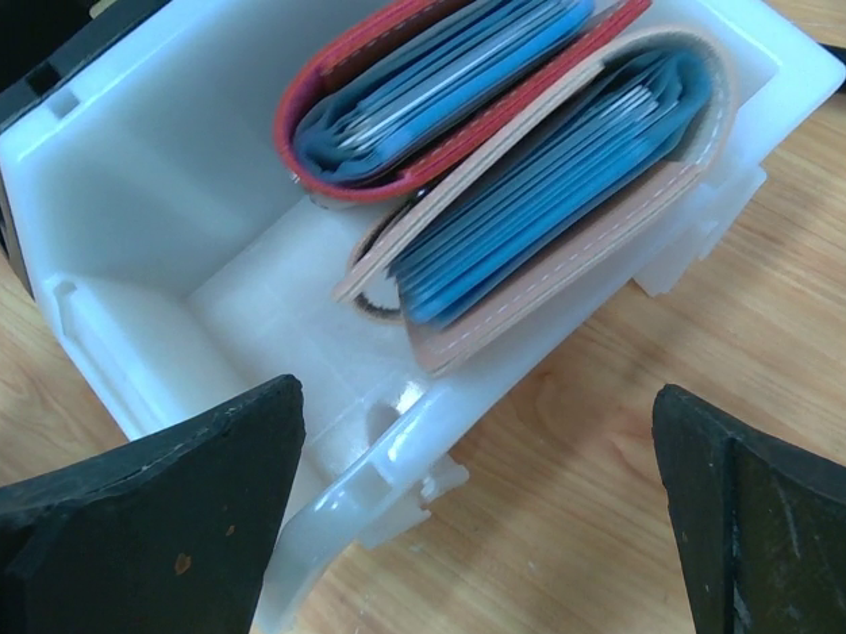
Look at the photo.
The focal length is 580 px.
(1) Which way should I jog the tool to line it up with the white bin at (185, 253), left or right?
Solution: left
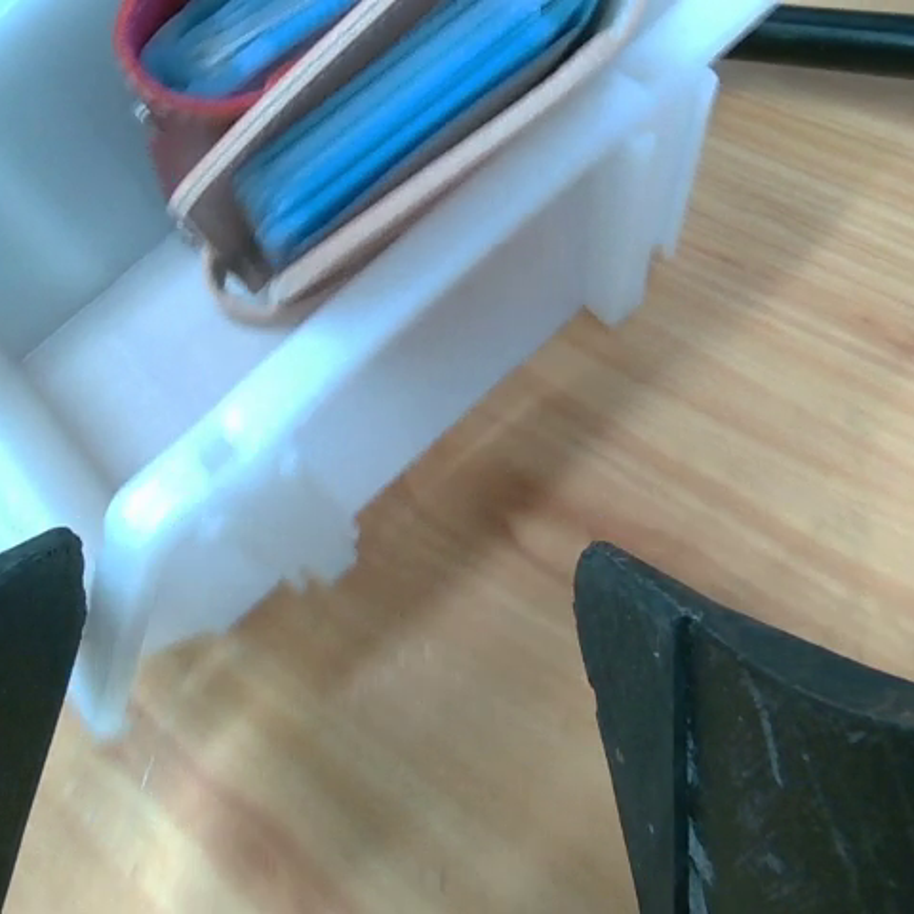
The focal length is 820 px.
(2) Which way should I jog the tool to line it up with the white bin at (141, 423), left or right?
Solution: left
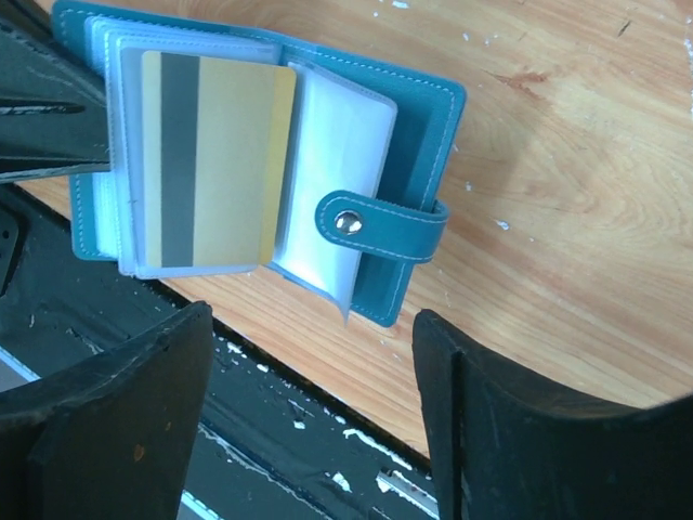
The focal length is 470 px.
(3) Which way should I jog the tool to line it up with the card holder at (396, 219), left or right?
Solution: right
